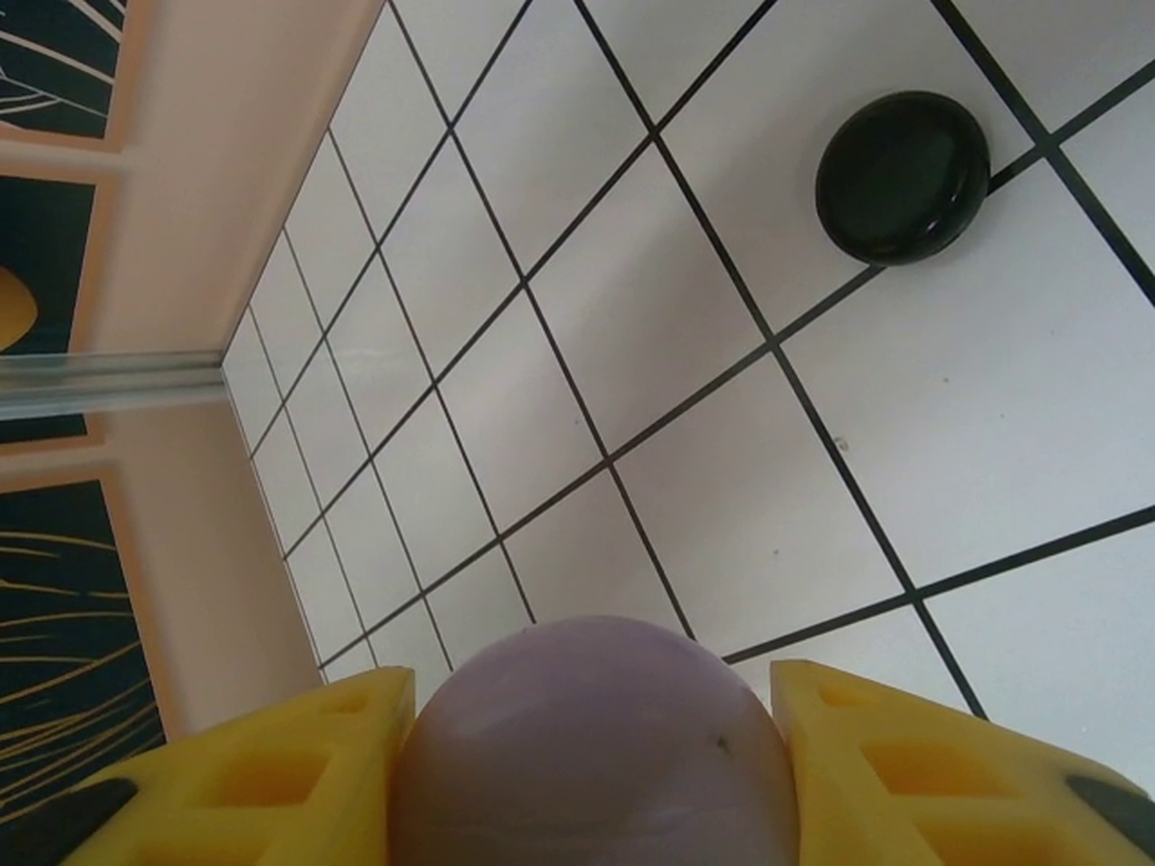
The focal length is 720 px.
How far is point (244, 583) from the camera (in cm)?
65.5
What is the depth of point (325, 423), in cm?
53.2
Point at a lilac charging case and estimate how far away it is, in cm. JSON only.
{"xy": [596, 731], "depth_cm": 7.6}
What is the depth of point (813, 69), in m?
0.237
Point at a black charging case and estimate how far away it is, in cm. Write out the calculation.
Position in the image: (903, 175)
Edges: (845, 121), (959, 234)
Size in the image = √((959 − 845)² + (234 − 121)²) = 161 px
Actual size ≈ 4.8 cm
Distance from the camera = focal length × actual size ÷ size in the image = 720 × 4.8 ÷ 161 = 21.5 cm
